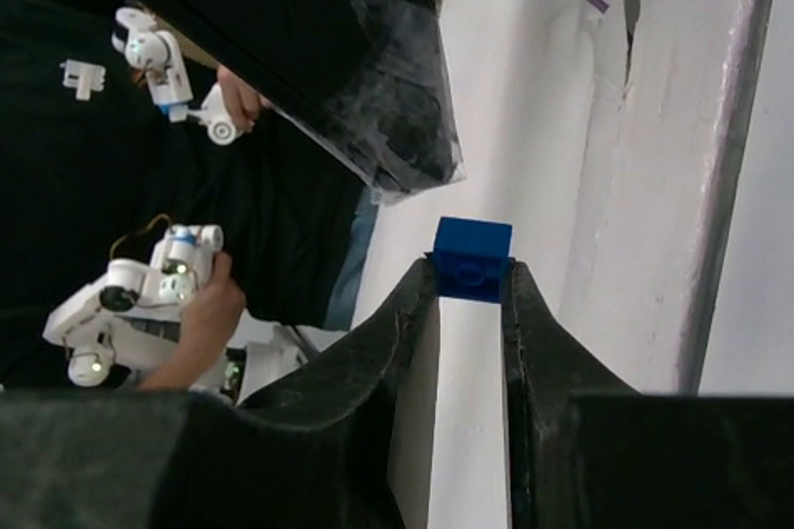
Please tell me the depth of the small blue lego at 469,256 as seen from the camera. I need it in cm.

approximately 13.5 centimeters

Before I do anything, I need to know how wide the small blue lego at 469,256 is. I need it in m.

approximately 0.016 meters

